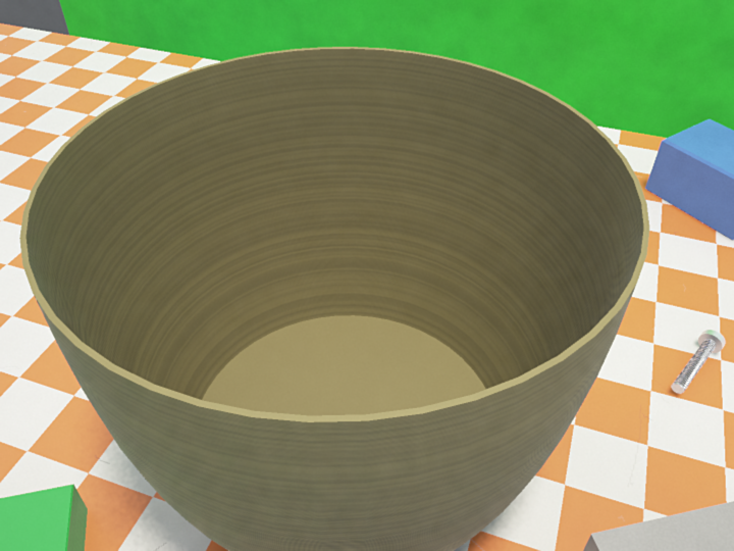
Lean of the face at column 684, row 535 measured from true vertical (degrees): 90 degrees
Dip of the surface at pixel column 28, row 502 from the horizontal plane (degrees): 0 degrees
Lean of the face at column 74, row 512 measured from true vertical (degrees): 2 degrees
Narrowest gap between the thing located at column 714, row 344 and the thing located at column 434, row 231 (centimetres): 7.7 cm
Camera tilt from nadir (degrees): 48 degrees
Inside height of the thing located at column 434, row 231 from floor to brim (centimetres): 13.2 cm
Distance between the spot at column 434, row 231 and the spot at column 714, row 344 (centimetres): 14.8 cm
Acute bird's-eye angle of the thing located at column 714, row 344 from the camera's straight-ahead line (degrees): 42 degrees
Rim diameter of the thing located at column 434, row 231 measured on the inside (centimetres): 18.0 cm
